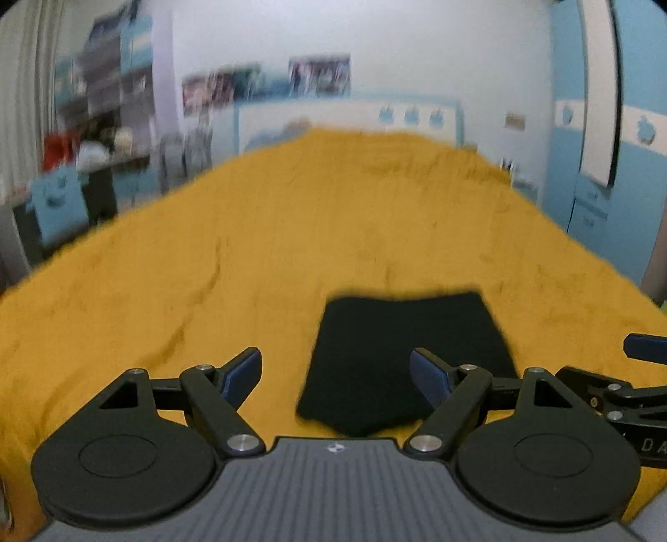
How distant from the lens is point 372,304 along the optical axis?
0.439 meters

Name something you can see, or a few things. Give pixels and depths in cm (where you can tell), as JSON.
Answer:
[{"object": "yellow bed cover", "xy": [291, 233], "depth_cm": 77.0}, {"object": "black pants", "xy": [407, 354]}]

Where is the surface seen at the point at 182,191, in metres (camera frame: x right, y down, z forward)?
(-0.548, -0.310, 1.018)

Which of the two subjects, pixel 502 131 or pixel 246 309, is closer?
pixel 246 309

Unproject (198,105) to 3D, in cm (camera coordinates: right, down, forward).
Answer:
(-97.3, -124.3, 186.8)

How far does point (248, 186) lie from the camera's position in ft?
3.768

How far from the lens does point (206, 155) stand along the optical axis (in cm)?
189.9

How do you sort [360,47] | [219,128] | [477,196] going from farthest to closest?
[219,128], [360,47], [477,196]

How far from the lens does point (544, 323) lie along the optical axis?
39.1cm

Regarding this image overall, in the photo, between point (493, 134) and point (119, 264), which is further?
point (493, 134)

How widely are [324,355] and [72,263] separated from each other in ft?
2.255

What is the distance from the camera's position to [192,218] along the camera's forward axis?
850 millimetres

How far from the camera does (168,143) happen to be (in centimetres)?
166.6

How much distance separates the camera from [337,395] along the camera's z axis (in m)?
0.295

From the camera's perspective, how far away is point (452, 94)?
1.731m

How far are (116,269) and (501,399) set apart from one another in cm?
75.4

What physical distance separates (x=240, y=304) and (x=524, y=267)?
56.9cm

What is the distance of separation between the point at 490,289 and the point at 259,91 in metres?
1.998
